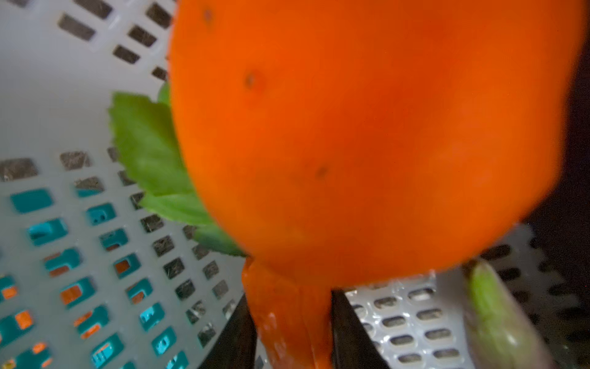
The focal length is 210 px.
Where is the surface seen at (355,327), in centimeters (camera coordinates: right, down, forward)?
(2.1, 4.5, 6.9)

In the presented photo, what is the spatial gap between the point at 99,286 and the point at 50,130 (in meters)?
0.054

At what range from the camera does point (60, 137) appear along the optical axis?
74 mm

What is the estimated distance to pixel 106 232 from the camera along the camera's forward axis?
0.077 m

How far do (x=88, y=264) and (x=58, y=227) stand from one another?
0.58 inches

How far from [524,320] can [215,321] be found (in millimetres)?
114

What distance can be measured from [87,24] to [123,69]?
0.055 ft

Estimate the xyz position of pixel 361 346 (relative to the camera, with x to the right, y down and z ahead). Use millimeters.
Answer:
(20, 46, 62)

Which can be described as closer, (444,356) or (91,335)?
(91,335)

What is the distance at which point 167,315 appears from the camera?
0.275ft

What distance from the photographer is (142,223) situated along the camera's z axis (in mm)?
87

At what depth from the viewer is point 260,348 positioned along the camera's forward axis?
0.364 feet

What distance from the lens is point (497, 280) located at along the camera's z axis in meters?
0.063

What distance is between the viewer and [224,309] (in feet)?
0.332

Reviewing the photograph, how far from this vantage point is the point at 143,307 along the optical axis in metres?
0.079

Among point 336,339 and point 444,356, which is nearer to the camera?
point 336,339

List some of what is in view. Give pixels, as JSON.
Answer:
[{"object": "orange toy", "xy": [351, 144]}]
